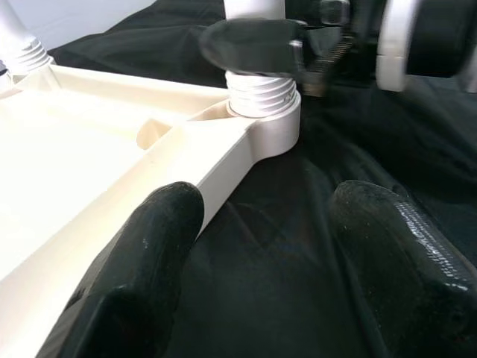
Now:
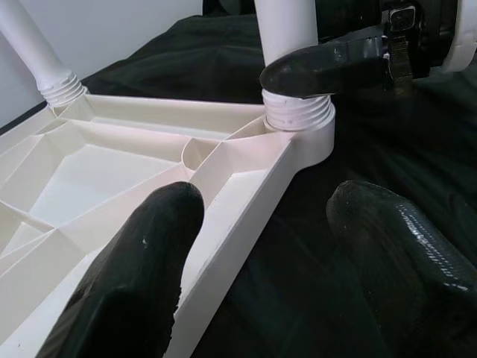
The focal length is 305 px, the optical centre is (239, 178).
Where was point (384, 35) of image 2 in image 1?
moved
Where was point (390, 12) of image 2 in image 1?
moved
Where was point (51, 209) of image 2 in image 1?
out of view
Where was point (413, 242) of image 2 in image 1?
on the gripper
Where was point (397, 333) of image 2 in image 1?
on the gripper
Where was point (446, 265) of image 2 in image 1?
on the gripper
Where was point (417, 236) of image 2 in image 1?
on the gripper
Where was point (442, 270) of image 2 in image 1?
on the gripper
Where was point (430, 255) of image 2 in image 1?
on the gripper
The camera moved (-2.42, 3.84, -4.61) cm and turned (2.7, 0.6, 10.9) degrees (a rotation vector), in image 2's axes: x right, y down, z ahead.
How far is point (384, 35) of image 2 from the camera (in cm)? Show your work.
Same point in image 1: it moved, so can't triangulate
Depth ≈ 15.5 cm
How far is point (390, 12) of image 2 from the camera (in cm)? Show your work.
Same point in image 1: it moved, so can't triangulate
Depth ≈ 15.6 cm
